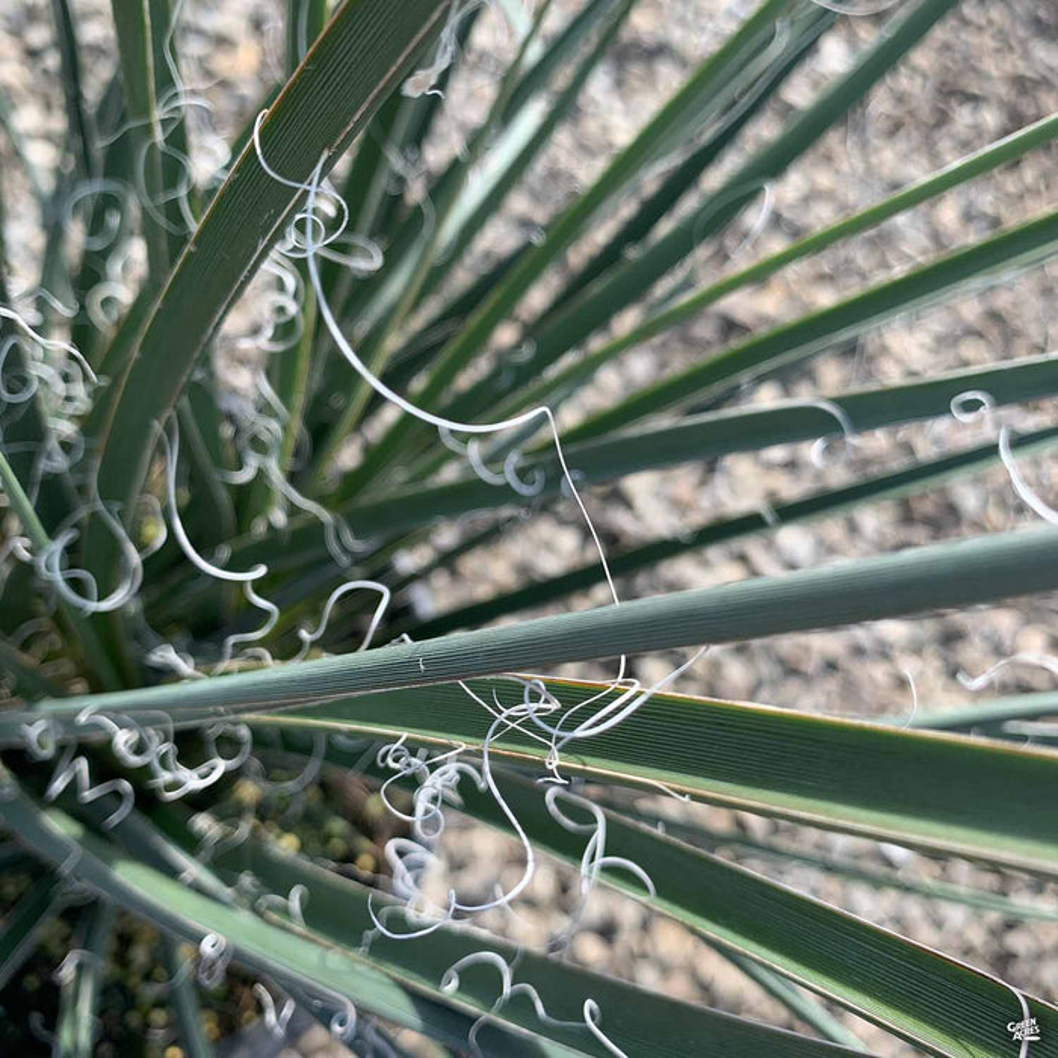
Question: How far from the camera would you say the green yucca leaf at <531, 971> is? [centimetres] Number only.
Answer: 34.3

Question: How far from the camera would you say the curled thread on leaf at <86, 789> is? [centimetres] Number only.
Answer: 41.7

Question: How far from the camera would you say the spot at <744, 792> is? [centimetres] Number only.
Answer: 26.7

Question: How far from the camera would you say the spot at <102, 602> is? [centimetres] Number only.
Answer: 39.4

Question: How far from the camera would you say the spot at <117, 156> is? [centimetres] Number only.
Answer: 43.1

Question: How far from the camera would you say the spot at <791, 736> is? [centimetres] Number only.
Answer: 26.4

